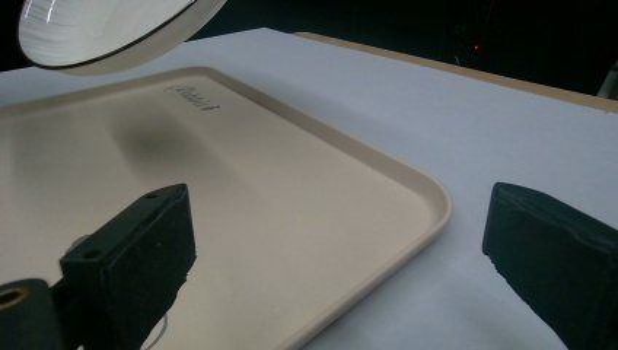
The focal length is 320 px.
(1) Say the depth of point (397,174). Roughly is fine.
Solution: 21 cm.
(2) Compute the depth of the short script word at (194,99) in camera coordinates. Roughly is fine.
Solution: 34 cm.
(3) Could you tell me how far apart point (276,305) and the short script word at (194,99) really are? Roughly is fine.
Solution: 27 cm.
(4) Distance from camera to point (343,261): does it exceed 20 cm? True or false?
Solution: False.
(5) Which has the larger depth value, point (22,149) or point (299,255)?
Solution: Point (22,149).
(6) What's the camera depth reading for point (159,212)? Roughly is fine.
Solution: 7 cm.
